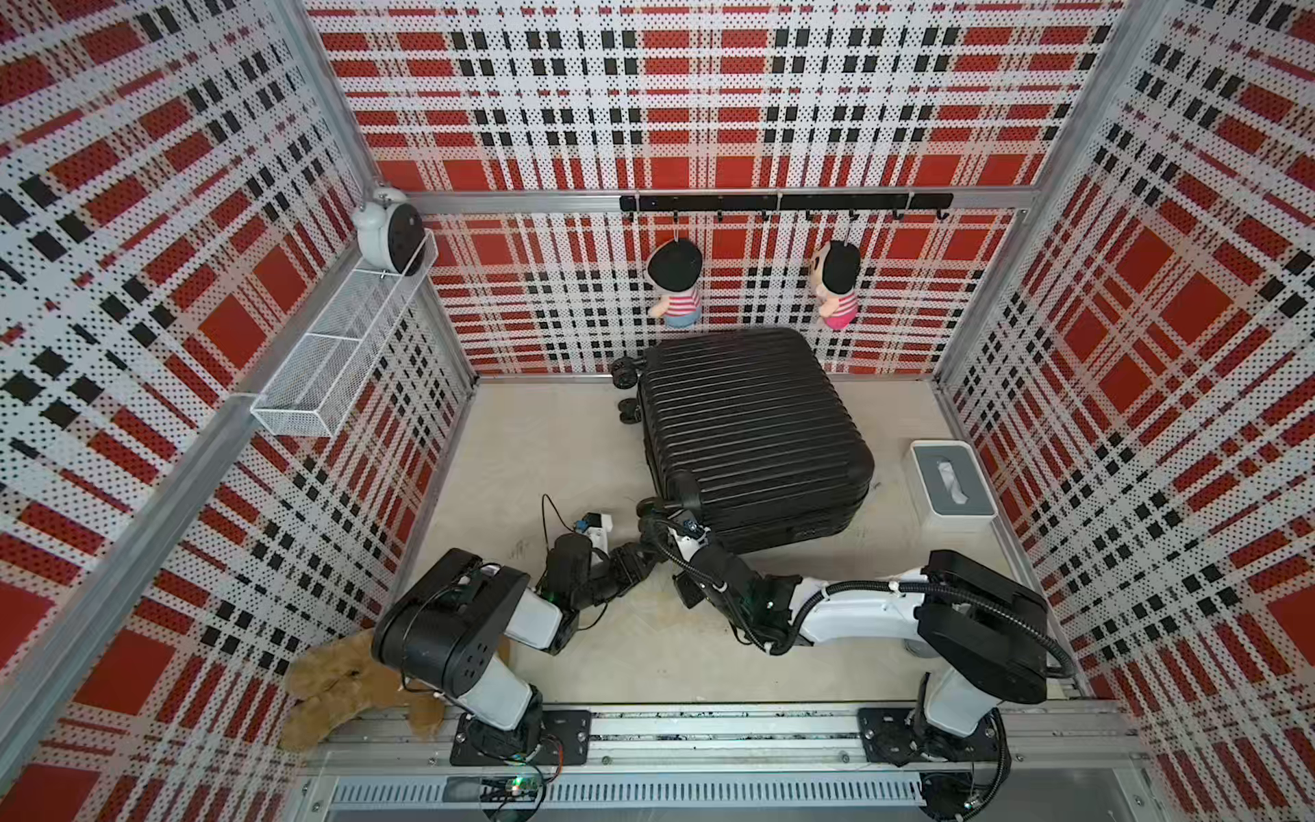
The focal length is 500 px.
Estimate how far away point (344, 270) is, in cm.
79.9
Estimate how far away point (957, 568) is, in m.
0.485
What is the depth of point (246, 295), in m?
0.653
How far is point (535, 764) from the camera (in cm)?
72.4
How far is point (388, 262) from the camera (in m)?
0.814
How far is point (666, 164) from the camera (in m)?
0.880
